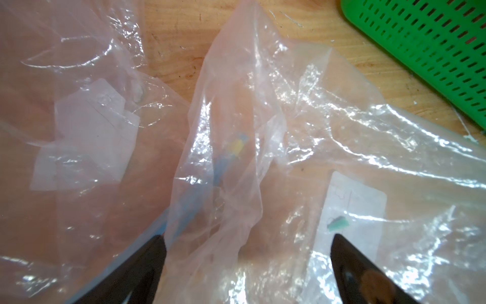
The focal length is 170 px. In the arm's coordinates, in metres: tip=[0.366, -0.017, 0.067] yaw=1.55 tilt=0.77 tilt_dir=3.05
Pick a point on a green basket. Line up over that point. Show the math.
Green basket: at (431, 33)
Where the gripper would land: (242, 230)
Error right in the picture ≈ 0.170 m
Error up in the picture ≈ 0.157 m
Picture right, in the arm's axes = (cos(yaw), sin(yaw)) = (cos(1.55), sin(1.55)) = (0.021, 1.000)
Picture up, in the arm's axes = (-sin(yaw), cos(yaw)) = (-1.000, 0.021)
Move = error right × picture right + error up × picture up = 0.170 × (0.021, 1.000) + 0.157 × (-1.000, 0.021) = (-0.153, 0.173) m
Goal = tip + move = (0.366, -0.017) + (-0.153, 0.173) = (0.213, 0.156) m
Length of the move = √((-0.153)² + 0.173²) = 0.231 m
Lined up before the move (within 0.02 m)? 0.231 ≥ 0.02, so no
